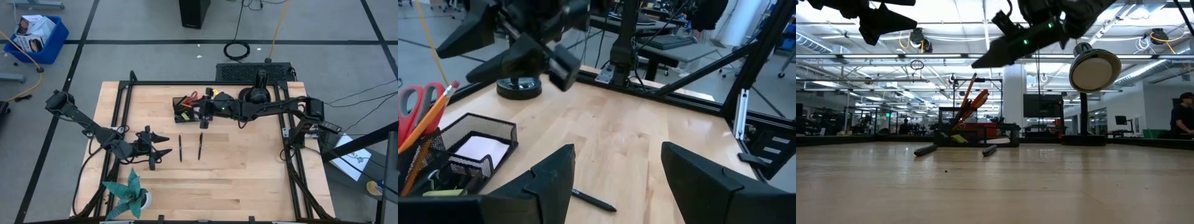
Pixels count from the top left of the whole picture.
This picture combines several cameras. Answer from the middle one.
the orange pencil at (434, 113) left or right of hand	left
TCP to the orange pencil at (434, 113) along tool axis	14.5 centimetres
